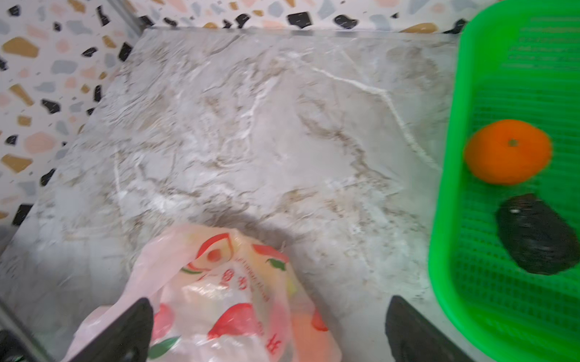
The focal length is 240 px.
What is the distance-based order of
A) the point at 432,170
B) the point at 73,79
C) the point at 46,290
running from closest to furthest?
the point at 432,170
the point at 46,290
the point at 73,79

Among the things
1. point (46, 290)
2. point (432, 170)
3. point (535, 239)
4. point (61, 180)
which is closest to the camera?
point (535, 239)

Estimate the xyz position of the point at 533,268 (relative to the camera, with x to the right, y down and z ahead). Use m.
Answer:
(0.239, 0.080, 0.264)

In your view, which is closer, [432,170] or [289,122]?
[432,170]

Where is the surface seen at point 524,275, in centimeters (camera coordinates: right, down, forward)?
(25.7, 9.6, 29.6)

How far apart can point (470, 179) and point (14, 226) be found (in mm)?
961

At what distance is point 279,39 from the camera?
523 mm

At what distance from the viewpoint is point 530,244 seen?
261mm

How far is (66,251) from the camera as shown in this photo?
18.20 inches

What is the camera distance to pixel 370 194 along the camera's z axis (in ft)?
1.21

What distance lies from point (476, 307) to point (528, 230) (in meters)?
0.10

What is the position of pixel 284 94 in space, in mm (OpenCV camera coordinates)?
(-13, -156, 467)

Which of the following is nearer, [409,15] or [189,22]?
[409,15]

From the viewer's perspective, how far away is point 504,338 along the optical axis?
21.8 cm

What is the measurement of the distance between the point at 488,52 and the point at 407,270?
0.29m

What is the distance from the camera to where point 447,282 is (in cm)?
23.1

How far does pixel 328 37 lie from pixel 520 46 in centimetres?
29.4

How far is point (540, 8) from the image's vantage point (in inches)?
11.96

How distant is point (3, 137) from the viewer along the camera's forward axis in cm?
50.2

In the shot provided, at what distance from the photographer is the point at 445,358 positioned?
0.233 feet

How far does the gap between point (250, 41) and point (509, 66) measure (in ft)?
1.52

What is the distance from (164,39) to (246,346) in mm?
714

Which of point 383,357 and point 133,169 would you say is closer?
point 383,357
